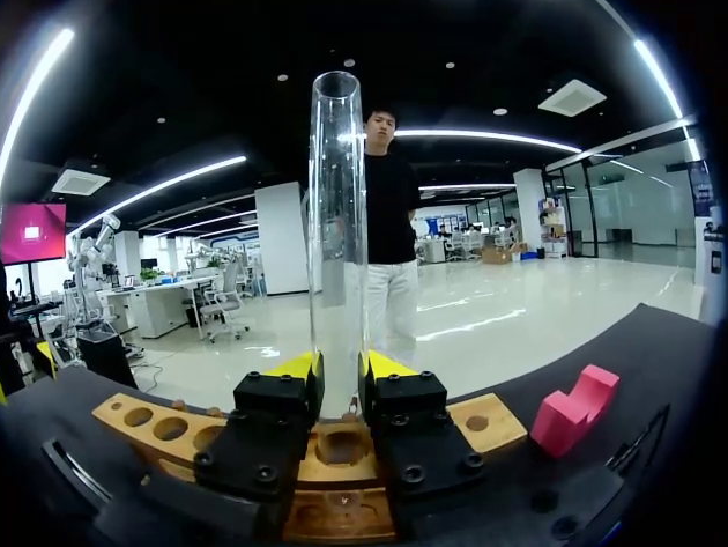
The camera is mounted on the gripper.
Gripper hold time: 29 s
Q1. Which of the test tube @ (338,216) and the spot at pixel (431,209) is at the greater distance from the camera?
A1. spot at pixel (431,209)

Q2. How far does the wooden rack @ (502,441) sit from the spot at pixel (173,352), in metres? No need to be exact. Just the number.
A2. 3.1

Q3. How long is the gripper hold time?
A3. The gripper hold time is 29 s.

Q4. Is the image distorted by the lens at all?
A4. Yes, it has strong fisheye distortion, with straight lines bending and the corners going dark.

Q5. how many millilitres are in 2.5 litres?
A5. There are 2500 millilitres in 2.5 litres.

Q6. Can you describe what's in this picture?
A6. A black gripper holds a clear tube upright over a rack on a dark table, with a person in a black top standing behind it in a bright office.

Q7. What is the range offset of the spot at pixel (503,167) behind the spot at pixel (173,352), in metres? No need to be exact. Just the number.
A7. 3.0

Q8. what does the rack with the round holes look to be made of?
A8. Light brown wood

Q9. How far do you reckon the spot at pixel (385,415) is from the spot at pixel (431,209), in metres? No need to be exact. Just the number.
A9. 6.0

